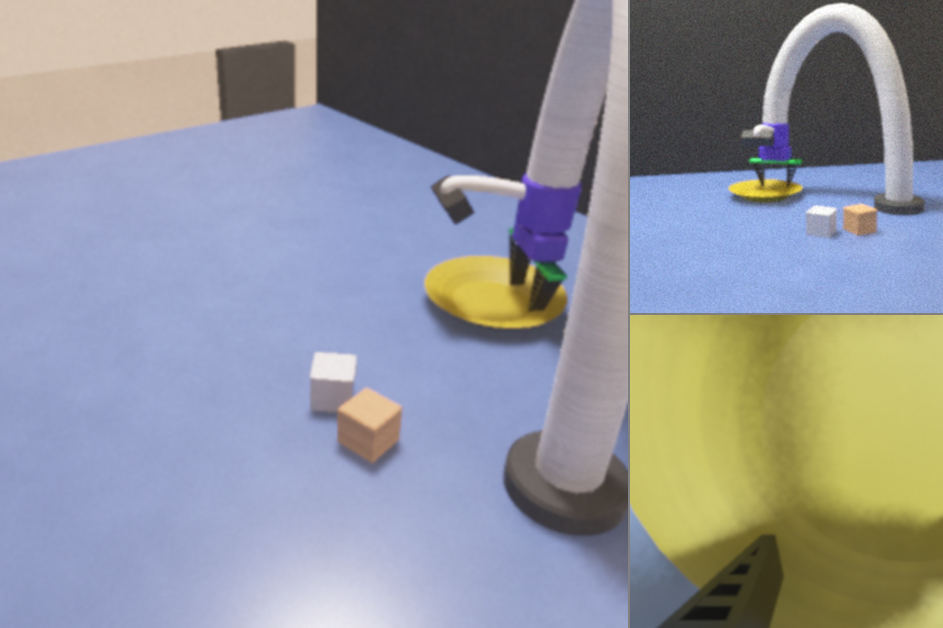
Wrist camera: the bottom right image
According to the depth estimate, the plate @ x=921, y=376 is 107mm from the camera.
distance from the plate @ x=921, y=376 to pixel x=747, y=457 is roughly 52mm
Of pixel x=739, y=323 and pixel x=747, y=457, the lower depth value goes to pixel x=739, y=323.
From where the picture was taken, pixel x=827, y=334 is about 108mm away.
